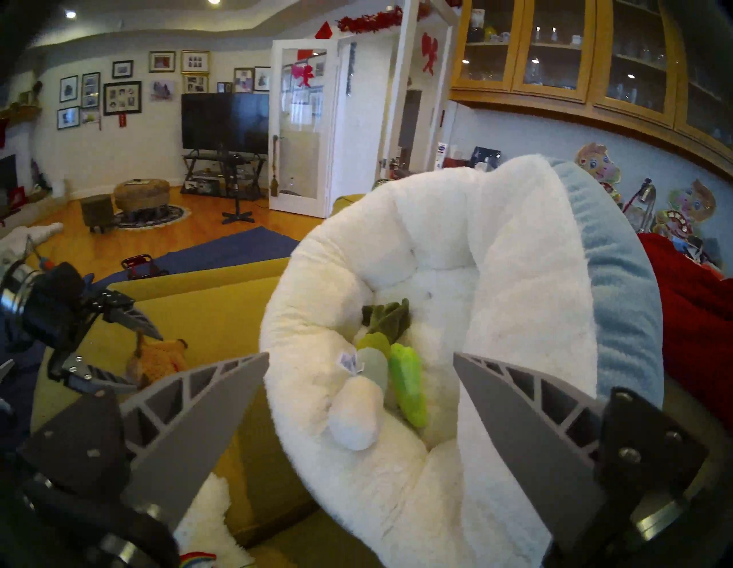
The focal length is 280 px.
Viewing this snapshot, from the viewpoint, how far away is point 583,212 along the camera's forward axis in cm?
18.1

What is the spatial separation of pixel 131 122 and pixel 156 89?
617 mm

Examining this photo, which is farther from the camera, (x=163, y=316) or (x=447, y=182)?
(x=163, y=316)

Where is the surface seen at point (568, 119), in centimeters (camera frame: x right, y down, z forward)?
(113.8, -89.4, 130.9)

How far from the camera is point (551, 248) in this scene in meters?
0.186

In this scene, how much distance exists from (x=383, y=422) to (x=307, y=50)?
3.824 m

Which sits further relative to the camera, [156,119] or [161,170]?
[161,170]

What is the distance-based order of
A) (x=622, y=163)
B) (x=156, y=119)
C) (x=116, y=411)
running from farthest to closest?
(x=156, y=119), (x=622, y=163), (x=116, y=411)

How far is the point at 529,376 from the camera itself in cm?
7.8

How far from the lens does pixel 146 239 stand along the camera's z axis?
2.493 metres

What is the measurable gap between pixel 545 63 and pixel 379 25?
70.79 inches

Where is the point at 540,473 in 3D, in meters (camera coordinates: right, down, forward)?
(0.046, 0.049, 0.061)

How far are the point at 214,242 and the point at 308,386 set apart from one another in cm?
259.6

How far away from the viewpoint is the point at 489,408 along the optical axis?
0.086 m

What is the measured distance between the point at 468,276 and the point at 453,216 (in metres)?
0.111

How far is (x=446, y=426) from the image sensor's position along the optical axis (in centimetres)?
34.3

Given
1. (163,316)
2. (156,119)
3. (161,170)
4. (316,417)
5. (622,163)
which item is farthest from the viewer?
(161,170)

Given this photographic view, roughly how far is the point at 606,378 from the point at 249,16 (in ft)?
16.536

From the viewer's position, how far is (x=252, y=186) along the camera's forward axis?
13.149 feet

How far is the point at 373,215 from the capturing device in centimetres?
43.6

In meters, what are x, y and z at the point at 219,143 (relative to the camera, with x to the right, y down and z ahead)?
(-2.079, -2.027, 3.826)

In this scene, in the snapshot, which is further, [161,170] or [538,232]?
[161,170]

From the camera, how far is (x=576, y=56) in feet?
3.392
